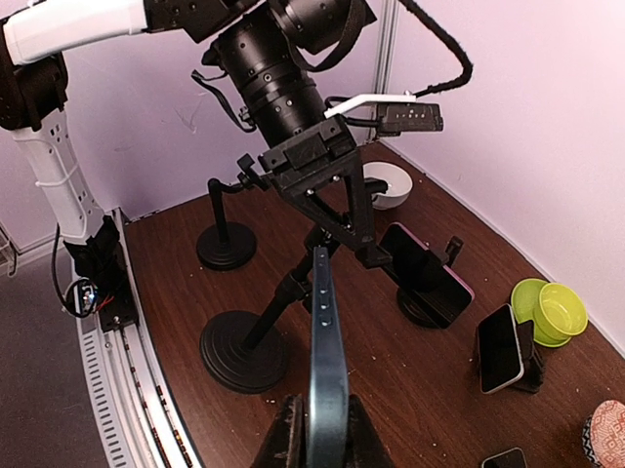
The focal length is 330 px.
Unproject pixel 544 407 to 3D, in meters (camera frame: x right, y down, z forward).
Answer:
(0.364, 0.282, 0.392)

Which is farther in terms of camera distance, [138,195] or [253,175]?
[138,195]

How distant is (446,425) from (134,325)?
50.5 cm

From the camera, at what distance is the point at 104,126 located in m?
0.544

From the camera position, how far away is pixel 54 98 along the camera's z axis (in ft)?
0.927

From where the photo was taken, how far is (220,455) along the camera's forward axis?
35.1 centimetres

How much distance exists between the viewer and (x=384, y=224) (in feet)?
2.197

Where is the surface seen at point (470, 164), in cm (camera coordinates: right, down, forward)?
(35.6, -15.7, 70.7)

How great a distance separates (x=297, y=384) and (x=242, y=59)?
1.328ft

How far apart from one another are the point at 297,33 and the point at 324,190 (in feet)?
1.645

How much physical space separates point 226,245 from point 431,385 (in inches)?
16.53

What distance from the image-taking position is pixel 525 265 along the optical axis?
60.3 cm

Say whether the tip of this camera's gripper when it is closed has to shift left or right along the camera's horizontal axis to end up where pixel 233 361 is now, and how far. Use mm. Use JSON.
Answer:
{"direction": "left", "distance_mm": 96}

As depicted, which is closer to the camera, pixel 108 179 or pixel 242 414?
pixel 242 414

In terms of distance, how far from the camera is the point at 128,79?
51.6 centimetres

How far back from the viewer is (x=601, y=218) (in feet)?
1.515

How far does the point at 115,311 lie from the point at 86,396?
15.4 cm

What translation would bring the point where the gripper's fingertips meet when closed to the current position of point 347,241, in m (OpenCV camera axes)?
(0.021, -0.047, 0.165)

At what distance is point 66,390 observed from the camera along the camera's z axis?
371 mm

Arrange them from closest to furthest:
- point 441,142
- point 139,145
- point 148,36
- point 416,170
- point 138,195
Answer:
point 148,36 < point 139,145 < point 138,195 < point 441,142 < point 416,170

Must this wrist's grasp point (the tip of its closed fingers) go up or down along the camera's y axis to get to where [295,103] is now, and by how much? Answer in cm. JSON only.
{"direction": "up", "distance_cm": 14.8}

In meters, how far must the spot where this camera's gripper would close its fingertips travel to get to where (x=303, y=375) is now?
0.382

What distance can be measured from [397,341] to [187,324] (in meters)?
0.334

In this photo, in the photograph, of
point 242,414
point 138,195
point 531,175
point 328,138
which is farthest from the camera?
point 138,195

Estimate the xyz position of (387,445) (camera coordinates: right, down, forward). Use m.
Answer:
(0.093, 0.284, 0.372)

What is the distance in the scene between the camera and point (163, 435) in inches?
14.12

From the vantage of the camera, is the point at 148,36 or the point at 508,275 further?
the point at 508,275
